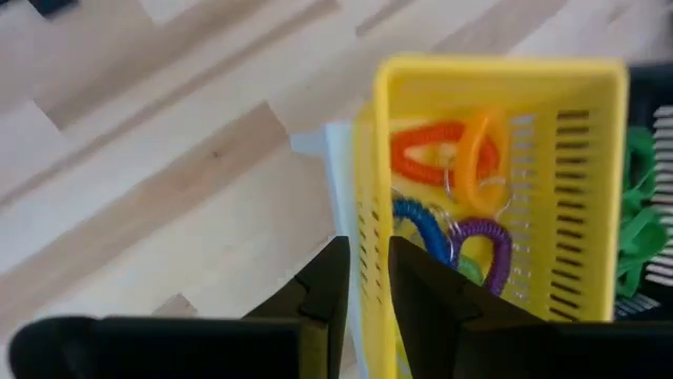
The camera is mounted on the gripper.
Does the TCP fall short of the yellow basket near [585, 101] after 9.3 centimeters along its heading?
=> no
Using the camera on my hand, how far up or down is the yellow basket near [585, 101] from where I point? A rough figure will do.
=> 4 centimeters up
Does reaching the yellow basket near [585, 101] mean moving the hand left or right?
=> right
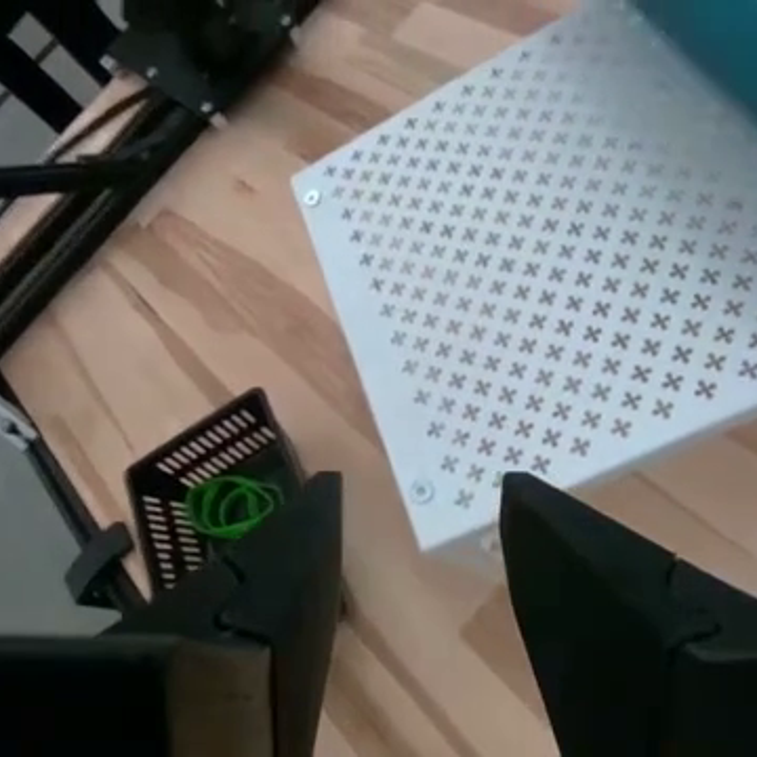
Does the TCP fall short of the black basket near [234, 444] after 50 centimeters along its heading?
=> no
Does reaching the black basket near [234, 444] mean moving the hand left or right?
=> left
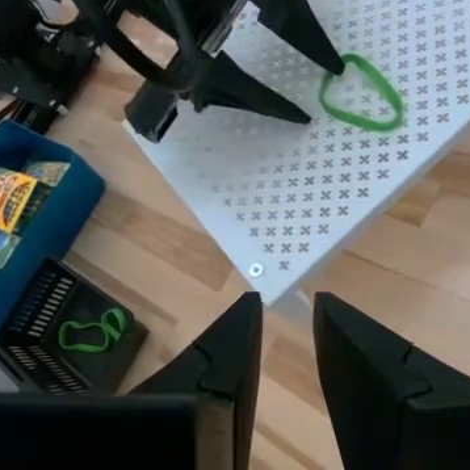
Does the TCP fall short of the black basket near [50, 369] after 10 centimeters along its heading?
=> yes
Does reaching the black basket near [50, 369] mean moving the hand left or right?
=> left
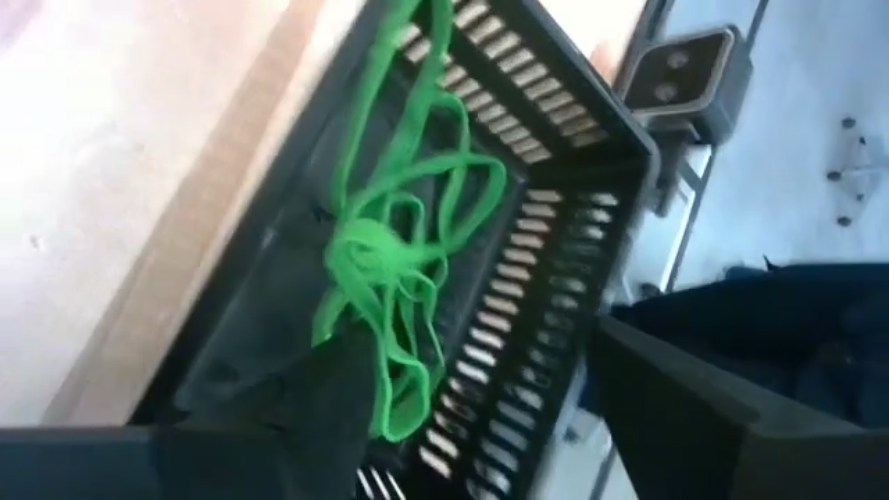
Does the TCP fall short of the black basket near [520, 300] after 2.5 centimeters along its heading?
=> yes
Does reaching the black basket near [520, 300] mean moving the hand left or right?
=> right
